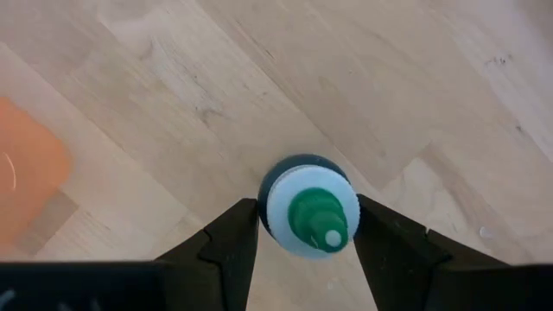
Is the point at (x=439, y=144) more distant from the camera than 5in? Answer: yes
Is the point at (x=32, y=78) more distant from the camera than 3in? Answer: yes
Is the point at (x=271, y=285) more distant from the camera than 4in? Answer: yes
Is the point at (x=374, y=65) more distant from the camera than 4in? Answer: yes
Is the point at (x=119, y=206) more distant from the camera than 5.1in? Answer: yes
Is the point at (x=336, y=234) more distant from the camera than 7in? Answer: no
